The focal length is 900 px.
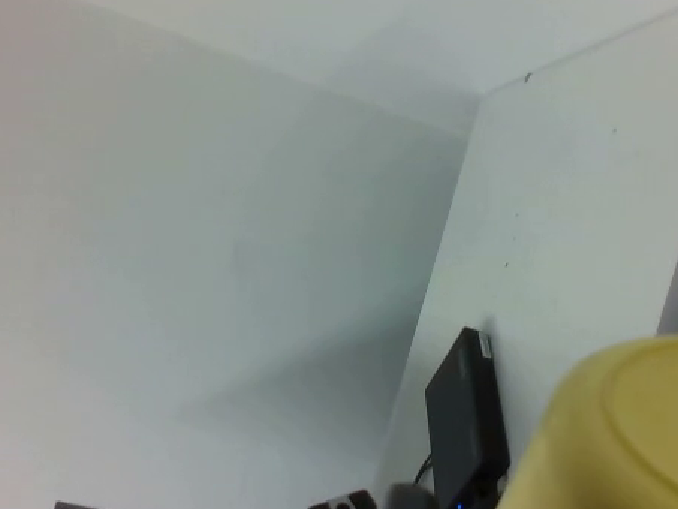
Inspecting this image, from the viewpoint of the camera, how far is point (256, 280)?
4.568 feet

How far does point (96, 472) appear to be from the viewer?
4.330 ft

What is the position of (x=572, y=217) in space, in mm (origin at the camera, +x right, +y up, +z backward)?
(250, 39, -973)

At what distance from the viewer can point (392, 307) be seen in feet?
4.793

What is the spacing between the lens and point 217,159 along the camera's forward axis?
1374 mm

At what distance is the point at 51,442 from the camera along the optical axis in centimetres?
130.0

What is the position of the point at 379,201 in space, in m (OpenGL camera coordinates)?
(0.065, 0.085, -1.456)

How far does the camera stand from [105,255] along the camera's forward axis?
1323 mm

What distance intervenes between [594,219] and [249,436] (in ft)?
2.272

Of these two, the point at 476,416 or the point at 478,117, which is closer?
the point at 476,416

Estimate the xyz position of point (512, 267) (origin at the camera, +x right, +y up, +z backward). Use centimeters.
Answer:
(20.9, -1.5, -108.6)

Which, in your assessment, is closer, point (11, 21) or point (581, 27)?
point (581, 27)

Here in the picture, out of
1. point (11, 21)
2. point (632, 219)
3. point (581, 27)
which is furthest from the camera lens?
point (11, 21)

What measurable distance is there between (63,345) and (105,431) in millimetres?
142

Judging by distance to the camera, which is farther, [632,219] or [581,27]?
[581,27]

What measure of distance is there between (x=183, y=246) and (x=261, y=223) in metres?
0.124

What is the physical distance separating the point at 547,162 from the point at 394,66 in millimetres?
309

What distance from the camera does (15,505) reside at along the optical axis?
1286mm

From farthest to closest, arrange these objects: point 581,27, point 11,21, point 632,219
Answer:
point 11,21 > point 581,27 > point 632,219

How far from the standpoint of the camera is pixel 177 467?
135.6cm

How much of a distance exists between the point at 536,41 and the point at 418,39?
0.157m

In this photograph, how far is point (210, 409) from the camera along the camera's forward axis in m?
1.371

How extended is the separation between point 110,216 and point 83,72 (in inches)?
8.11
